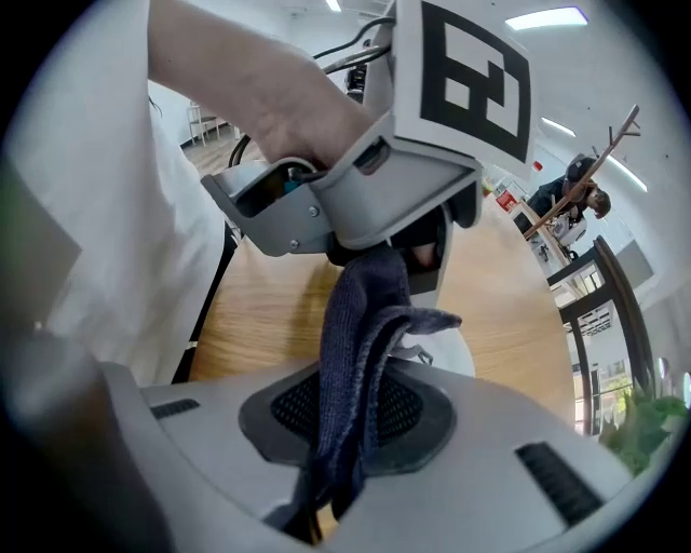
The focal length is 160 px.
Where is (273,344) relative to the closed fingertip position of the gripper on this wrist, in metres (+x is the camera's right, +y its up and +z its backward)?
(-0.054, -0.003, -0.013)

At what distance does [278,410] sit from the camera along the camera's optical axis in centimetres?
4.2

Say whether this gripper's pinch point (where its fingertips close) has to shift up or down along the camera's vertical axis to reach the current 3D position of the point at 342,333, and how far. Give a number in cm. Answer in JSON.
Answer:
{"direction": "up", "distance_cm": 3.1}

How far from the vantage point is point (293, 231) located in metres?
0.098

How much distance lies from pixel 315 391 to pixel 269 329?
8.2 cm

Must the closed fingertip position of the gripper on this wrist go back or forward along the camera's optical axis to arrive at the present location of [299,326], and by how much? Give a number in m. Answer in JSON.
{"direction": "forward", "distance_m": 0.025}

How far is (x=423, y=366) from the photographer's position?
2.47 inches

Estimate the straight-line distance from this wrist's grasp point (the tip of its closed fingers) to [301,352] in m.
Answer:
0.036

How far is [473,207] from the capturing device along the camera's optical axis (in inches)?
2.39

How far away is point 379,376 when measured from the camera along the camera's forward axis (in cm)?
6.1

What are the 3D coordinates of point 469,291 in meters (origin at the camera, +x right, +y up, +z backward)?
(0.170, -0.023, -0.201)

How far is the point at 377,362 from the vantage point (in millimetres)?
62

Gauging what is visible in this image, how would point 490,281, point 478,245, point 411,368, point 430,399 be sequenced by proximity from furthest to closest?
point 478,245, point 490,281, point 411,368, point 430,399

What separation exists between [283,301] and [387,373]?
0.109 meters

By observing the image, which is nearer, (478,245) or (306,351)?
(306,351)

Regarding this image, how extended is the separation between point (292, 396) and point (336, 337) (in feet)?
0.092

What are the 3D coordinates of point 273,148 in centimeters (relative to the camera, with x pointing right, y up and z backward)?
(-5.1, 8.6, -8.9)

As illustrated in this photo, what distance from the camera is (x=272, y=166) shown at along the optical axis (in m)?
0.084

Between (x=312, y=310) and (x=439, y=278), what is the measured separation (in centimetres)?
10.6

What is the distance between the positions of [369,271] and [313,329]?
8.7 centimetres

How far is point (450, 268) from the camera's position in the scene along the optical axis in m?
0.214

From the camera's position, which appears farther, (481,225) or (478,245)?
(481,225)

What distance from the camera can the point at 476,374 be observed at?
141 millimetres

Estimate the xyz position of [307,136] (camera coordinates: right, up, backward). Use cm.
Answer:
(-2.4, 7.9, -7.6)

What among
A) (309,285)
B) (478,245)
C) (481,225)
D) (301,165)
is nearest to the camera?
(301,165)

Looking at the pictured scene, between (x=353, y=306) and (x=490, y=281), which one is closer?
(x=353, y=306)

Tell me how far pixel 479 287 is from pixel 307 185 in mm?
267
